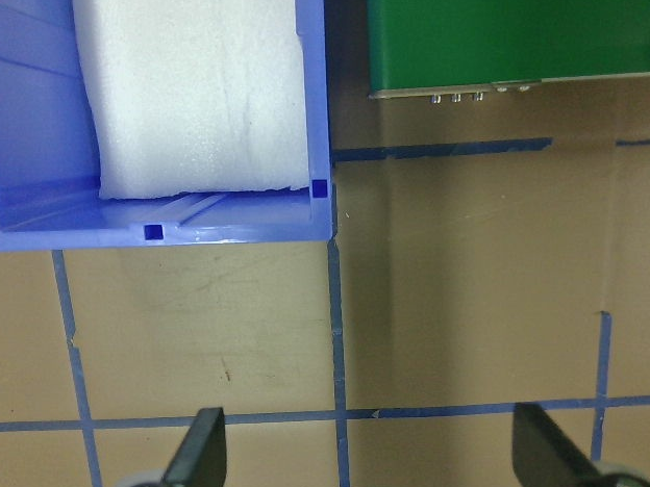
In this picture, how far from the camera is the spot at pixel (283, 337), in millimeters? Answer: 436
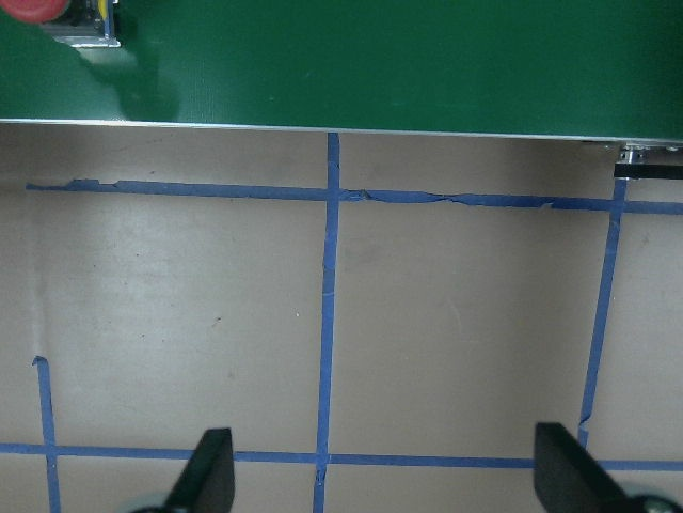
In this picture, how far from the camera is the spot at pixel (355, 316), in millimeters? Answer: 431
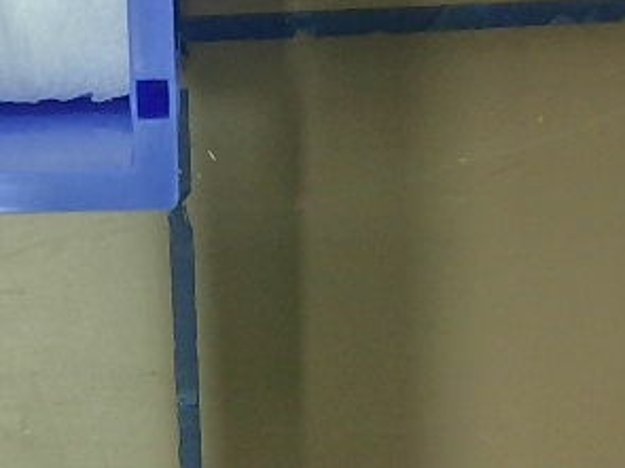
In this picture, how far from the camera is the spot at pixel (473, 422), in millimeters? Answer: 439
